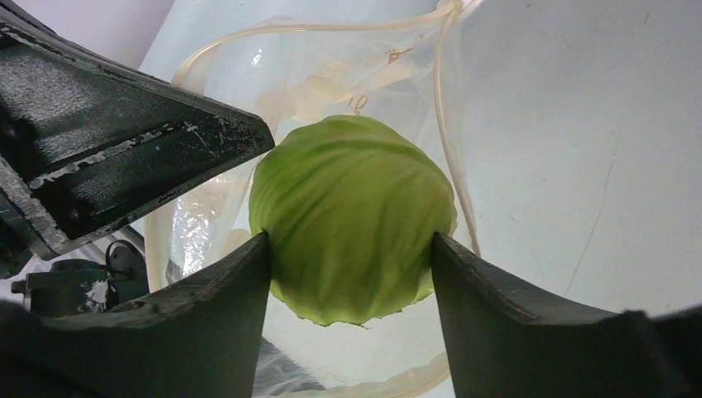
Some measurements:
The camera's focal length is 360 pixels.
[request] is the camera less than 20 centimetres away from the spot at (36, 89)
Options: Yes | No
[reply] Yes
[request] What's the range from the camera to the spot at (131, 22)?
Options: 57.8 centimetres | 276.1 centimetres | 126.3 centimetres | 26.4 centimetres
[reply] 57.8 centimetres
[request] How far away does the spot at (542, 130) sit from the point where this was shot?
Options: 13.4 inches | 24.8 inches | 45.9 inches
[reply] 13.4 inches
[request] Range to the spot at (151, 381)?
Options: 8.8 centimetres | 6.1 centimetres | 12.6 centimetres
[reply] 6.1 centimetres
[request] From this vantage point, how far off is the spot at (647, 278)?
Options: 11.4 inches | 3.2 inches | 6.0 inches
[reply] 11.4 inches
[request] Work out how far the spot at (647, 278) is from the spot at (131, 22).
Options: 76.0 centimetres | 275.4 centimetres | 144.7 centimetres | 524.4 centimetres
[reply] 76.0 centimetres
